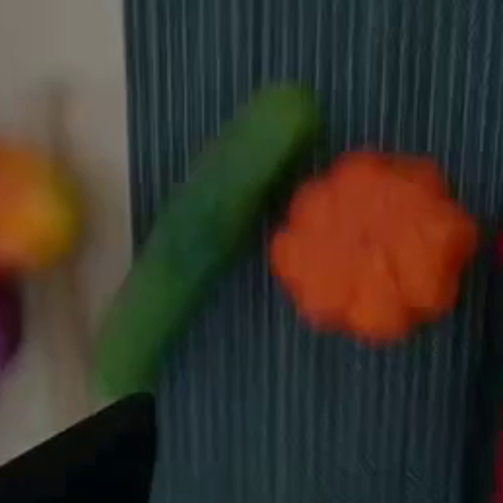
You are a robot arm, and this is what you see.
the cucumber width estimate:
0.039 metres.
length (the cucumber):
0.157 metres.
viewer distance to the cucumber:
0.257 metres.
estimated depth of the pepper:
0.233 metres.
